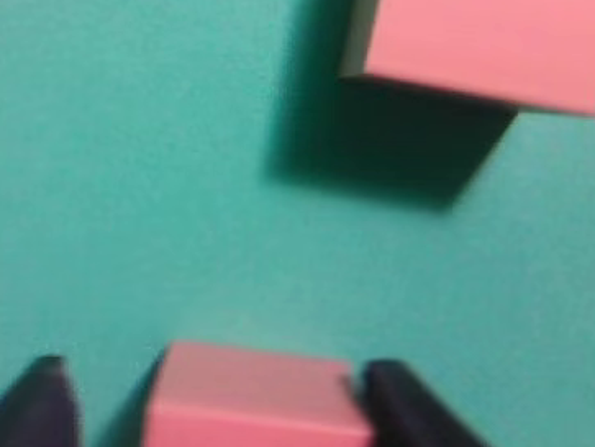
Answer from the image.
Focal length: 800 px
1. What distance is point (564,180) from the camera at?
13.5 cm.
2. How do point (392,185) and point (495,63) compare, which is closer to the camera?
Point (495,63).
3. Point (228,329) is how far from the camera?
13.5 cm.
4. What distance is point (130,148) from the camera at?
12.9 cm.
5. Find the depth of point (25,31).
12.4 cm.
